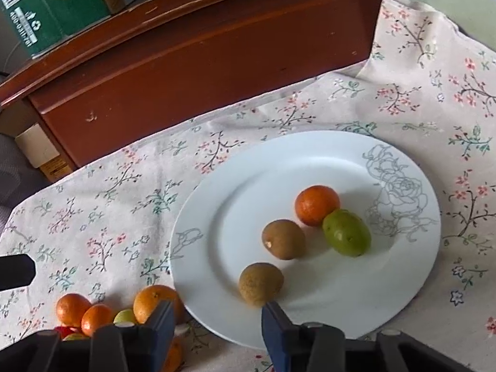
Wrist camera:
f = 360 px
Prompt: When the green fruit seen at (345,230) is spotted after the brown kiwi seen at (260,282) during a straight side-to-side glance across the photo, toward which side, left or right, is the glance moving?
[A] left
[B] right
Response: B

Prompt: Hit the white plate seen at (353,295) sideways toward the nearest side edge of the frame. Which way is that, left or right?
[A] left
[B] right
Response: B

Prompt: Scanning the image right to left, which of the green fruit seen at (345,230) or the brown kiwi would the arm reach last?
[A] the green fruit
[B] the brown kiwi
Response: B

